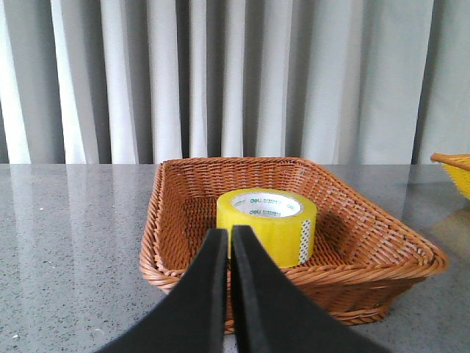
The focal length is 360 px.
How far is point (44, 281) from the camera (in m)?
0.338
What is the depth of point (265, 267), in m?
0.083
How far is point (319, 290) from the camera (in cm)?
26.2
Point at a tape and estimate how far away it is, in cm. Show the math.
Location: (269, 220)
Edges: (216, 222), (313, 231)
Size in pixels = sqrt((313 - 216)**2 + (231 - 222)**2) = 97 px
Real size ~ 10.0 cm
Distance from the camera = focal length * real size / size in pixels = 360 * 10.0 / 97 = 37.1 cm
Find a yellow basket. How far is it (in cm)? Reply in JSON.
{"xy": [456, 165], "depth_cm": 54.5}
